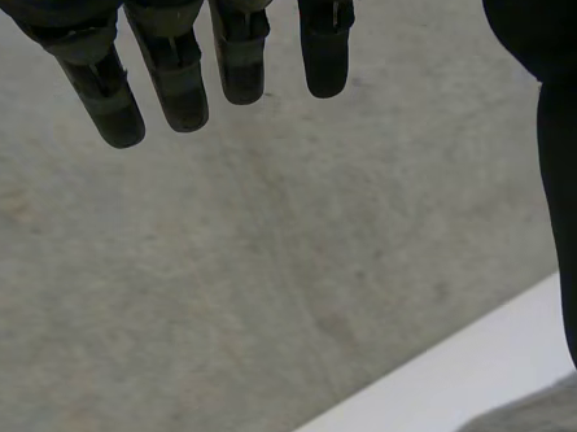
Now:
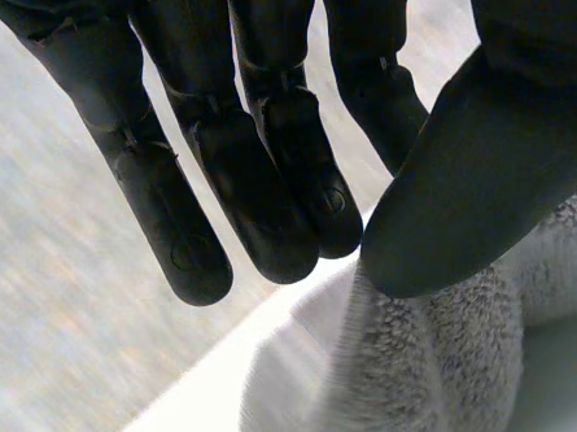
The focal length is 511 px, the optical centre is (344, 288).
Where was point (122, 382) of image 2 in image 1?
out of view
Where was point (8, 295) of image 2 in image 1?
[30, 393]
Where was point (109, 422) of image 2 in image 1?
out of view
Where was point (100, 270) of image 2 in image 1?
[124, 385]
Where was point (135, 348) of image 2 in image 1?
out of view
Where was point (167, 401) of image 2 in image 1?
out of view
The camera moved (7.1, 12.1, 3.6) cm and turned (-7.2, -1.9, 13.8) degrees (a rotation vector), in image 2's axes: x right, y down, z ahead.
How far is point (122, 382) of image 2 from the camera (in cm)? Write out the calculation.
Match in image 1: out of view, so can't triangulate
Depth by eye: about 63.2 cm
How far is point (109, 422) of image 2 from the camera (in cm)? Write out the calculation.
Match in image 1: out of view, so can't triangulate
Depth by eye: about 63.1 cm
